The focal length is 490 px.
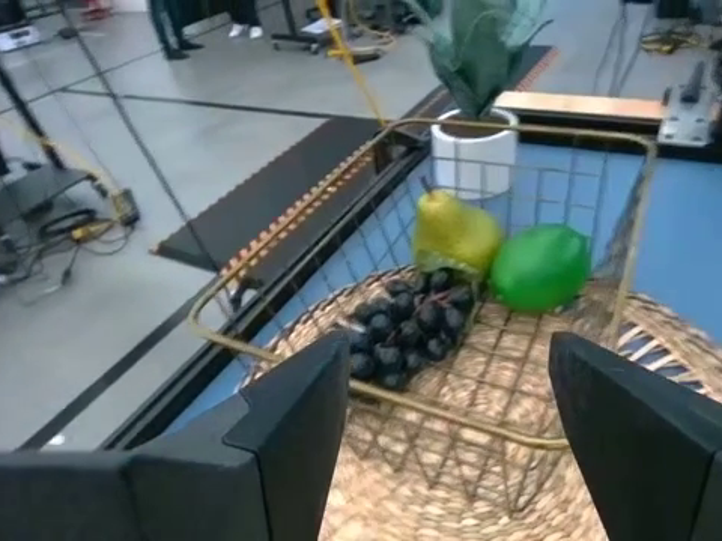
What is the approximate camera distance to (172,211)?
2540mm

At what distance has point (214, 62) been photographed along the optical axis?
4480mm

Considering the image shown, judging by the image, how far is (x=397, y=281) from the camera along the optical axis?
0.396 m

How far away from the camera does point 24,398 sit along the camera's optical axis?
1.707 metres

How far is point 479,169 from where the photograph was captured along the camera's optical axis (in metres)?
0.525

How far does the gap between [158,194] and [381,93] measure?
1.499m

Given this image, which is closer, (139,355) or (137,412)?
(137,412)

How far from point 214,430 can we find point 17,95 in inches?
135.17

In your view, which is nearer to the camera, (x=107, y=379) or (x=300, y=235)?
(x=300, y=235)

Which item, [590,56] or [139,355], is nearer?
[139,355]

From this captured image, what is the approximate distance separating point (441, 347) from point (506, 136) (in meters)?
0.268

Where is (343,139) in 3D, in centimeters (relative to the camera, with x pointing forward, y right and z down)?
(273.9, -9.1, -73.2)

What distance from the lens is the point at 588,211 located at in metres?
0.500

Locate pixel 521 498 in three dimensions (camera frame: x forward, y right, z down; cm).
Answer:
(28.6, 9.8, 13.9)

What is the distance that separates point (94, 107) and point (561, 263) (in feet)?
14.895

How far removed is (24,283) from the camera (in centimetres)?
227.4

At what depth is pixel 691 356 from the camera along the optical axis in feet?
1.089

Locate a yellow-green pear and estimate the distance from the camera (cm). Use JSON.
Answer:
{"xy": [453, 233], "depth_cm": 39.7}
